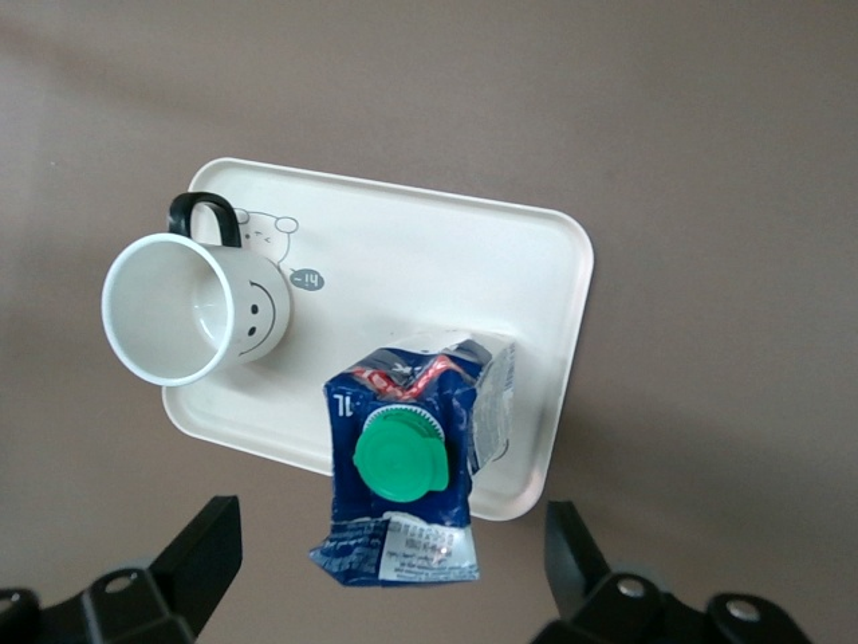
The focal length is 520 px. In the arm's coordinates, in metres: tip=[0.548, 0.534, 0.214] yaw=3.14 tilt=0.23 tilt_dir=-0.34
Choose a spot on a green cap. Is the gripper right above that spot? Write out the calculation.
Green cap: at (400, 455)
Going straight down, the gripper lands at: (411, 492)
Offset right in the image ≈ -0.004 m
Offset up in the image ≈ 0.013 m
Image right, in the arm's axes = (cos(yaw), sin(yaw)) = (cos(3.14), sin(3.14)) = (-1.000, 0.002)
Image up, in the arm's axes = (-sin(yaw), cos(yaw)) = (-0.002, -1.000)
Move = offset right × image right + offset up × image up = -0.004 × (-1.000, 0.002) + 0.013 × (-0.002, -1.000) = (0.004, -0.013) m
Target = tip + move = (0.548, 0.534) + (0.004, -0.013) = (0.552, 0.521) m
Distance to move = √(0.004² + (-0.013)²) = 0.014 m
Lined up (within 0.02 m)? 0.014 < 0.02, so yes
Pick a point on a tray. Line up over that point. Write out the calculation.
Tray: at (385, 262)
Going straight down, the gripper lands at: (411, 492)
Offset right in the image ≈ -0.067 m
Offset up in the image ≈ 0.097 m
Image right, in the arm's axes = (cos(yaw), sin(yaw)) = (cos(3.14), sin(3.14)) = (-1.000, 0.002)
Image up, in the arm's axes = (-sin(yaw), cos(yaw)) = (-0.002, -1.000)
Move = offset right × image right + offset up × image up = -0.067 × (-1.000, 0.002) + 0.097 × (-0.002, -1.000) = (0.067, -0.097) m
Target = tip + move = (0.548, 0.534) + (0.067, -0.097) = (0.615, 0.437) m
Distance to move = √(0.067² + (-0.097)²) = 0.118 m
Lined up to begin with (within 0.02 m)? 0.118 ≥ 0.02, so no
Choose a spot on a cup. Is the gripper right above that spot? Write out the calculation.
Cup: at (192, 309)
Going straight down, the gripper lands at: (411, 492)
Offset right in the image ≈ -0.221 m
Offset up in the image ≈ 0.065 m
Image right, in the arm's axes = (cos(yaw), sin(yaw)) = (cos(3.14), sin(3.14)) = (-1.000, 0.002)
Image up, in the arm's axes = (-sin(yaw), cos(yaw)) = (-0.002, -1.000)
Move = offset right × image right + offset up × image up = -0.221 × (-1.000, 0.002) + 0.065 × (-0.002, -1.000) = (0.221, -0.065) m
Target = tip + move = (0.548, 0.534) + (0.221, -0.065) = (0.769, 0.469) m
Distance to move = √(0.221² + (-0.065)²) = 0.230 m
Lined up (within 0.02 m)? 0.230 ≥ 0.02, so no
